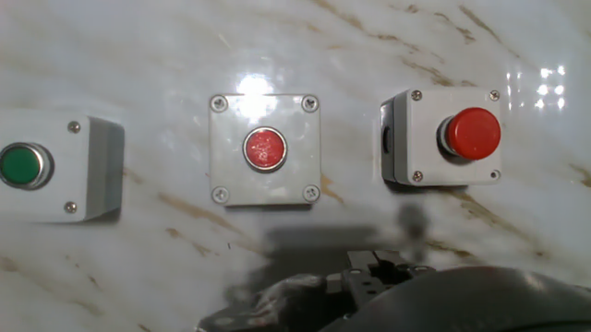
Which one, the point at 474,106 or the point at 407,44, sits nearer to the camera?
the point at 474,106

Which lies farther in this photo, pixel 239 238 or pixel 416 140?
pixel 239 238

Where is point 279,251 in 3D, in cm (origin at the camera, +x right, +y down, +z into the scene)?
(-1.9, 7.1, 36.0)

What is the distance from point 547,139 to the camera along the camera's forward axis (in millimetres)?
383

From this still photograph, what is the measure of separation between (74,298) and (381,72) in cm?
32.1

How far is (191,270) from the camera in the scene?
353 mm

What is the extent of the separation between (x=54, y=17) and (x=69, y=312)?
0.787 ft

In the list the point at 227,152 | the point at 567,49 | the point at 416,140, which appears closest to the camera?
the point at 227,152

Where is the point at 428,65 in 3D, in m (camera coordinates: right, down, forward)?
(0.112, -0.091, 0.371)

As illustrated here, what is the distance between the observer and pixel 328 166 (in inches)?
14.31

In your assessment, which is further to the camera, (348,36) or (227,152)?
(348,36)

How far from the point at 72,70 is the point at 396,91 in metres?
0.271

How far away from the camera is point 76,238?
0.344 meters

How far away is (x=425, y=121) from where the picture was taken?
0.301 m

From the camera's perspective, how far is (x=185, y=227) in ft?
1.155

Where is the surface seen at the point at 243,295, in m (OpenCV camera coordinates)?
(-0.050, 0.108, 0.358)

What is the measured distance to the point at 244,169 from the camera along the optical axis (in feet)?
0.893

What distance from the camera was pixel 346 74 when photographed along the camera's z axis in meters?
0.364

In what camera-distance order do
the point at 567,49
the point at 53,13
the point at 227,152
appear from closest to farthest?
the point at 227,152 < the point at 53,13 < the point at 567,49

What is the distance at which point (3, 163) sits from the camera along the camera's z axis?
0.259 m

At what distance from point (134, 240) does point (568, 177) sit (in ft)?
1.275

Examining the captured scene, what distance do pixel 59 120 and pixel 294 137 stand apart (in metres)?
0.152

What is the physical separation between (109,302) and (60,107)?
0.165 meters
